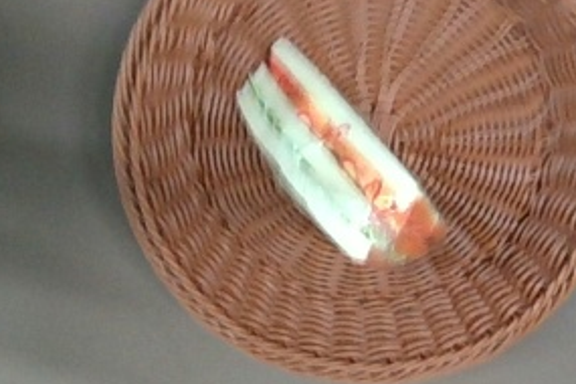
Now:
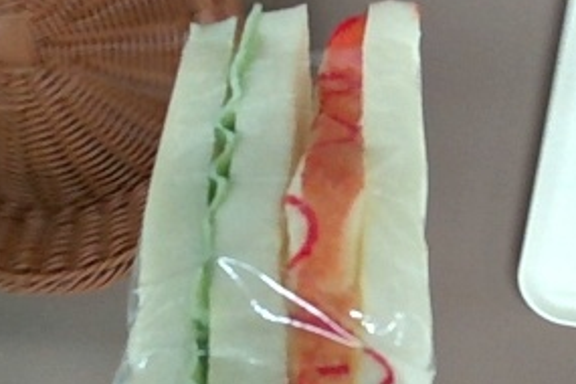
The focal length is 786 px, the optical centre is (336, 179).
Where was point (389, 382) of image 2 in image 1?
out of view
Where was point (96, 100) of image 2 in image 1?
hidden
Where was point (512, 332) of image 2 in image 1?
out of view
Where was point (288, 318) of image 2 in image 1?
out of view
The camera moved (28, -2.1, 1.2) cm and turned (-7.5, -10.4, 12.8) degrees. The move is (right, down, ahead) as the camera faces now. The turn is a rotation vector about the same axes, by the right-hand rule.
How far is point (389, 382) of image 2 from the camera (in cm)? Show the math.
Same point in image 1: out of view, so can't triangulate
Estimated depth ≈ 10.7 cm
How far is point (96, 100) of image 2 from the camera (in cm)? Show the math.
Same point in image 1: hidden, so can't triangulate
Estimated depth ≈ 45.9 cm
